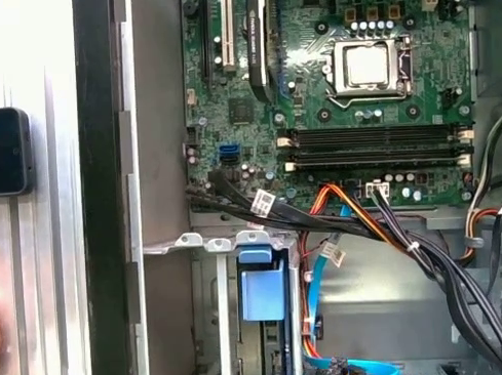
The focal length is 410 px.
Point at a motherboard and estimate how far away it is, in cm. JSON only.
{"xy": [326, 78], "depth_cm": 34.6}
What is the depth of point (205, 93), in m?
0.35
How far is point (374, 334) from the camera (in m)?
0.37
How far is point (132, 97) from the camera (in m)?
0.20
